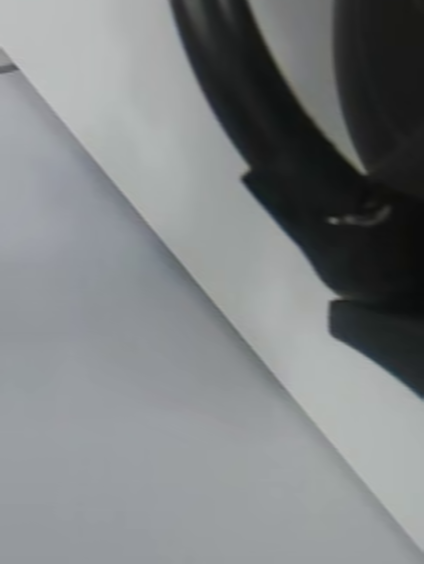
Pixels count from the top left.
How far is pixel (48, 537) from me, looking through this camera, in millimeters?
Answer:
422
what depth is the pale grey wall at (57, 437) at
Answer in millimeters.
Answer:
460
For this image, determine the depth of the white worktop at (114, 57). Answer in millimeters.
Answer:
533
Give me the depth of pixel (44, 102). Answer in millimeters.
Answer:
647
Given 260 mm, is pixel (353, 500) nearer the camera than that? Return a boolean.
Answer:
False
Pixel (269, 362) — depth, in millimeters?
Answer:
543
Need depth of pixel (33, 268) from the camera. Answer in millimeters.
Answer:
533
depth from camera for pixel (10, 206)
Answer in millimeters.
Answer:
559
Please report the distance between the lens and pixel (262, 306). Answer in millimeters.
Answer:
525
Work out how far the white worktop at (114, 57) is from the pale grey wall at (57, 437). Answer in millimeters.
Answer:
237
